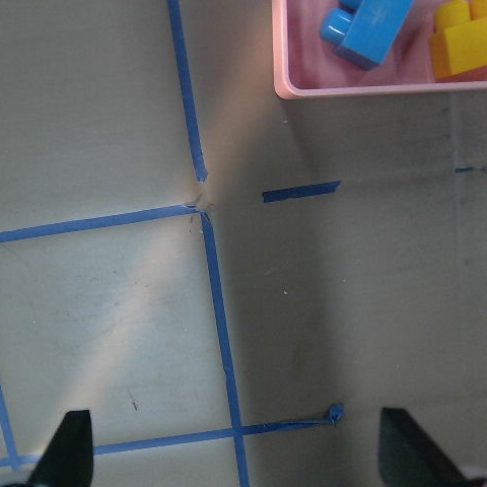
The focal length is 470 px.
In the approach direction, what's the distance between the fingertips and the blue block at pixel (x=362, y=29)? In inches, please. That'd be 9.8 inches.
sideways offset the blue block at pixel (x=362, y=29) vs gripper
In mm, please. I'd say 121 millimetres to the right.
